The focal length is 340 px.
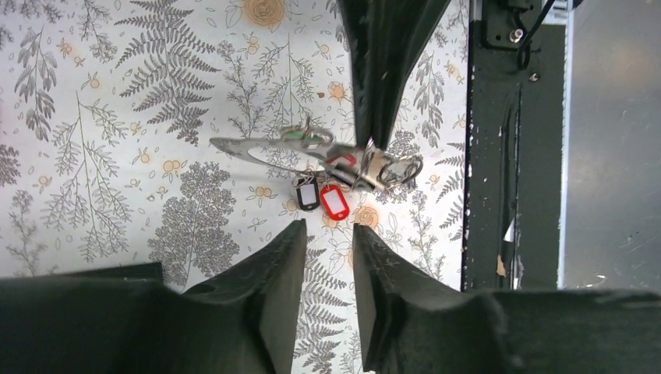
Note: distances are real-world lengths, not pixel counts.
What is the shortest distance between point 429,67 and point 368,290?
35.3 centimetres

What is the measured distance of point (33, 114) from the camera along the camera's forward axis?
0.325 m

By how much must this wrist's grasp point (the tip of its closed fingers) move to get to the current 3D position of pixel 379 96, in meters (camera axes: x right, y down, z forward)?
(0.018, -0.049, -0.040)

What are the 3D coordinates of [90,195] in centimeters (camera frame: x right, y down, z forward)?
(-24.1, 0.5, 33.2)

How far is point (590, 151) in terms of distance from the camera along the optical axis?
407 millimetres

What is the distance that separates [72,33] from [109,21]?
3.7cm

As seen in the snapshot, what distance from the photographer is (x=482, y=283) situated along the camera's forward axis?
390 millimetres

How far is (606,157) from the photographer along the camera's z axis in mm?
411

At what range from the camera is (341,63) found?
1.205 ft

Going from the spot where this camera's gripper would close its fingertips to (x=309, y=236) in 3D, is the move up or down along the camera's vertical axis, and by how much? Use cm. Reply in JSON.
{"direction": "down", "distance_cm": 3.1}

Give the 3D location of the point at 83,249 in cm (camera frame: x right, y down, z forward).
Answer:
(-24.9, 5.9, 33.1)

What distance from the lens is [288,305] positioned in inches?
3.89

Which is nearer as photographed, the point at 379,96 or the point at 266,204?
the point at 379,96

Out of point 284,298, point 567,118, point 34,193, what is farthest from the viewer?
point 567,118

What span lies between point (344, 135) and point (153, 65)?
210mm

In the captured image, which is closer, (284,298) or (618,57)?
(284,298)

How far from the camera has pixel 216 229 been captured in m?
0.349

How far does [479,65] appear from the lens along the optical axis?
1.272 feet

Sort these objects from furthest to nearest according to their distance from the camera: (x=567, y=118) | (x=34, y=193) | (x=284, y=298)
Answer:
(x=567, y=118)
(x=34, y=193)
(x=284, y=298)

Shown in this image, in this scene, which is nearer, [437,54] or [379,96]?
[379,96]

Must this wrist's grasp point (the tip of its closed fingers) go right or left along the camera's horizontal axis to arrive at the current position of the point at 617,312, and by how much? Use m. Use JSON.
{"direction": "right", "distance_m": 0.029}

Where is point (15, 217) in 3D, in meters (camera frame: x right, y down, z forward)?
(-0.308, 0.026, 0.323)

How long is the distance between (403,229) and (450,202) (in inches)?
2.53

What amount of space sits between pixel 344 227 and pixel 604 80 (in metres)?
0.372

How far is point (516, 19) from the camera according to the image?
387mm

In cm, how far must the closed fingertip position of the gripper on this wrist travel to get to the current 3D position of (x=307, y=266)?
22.3

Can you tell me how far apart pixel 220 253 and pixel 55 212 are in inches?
6.49
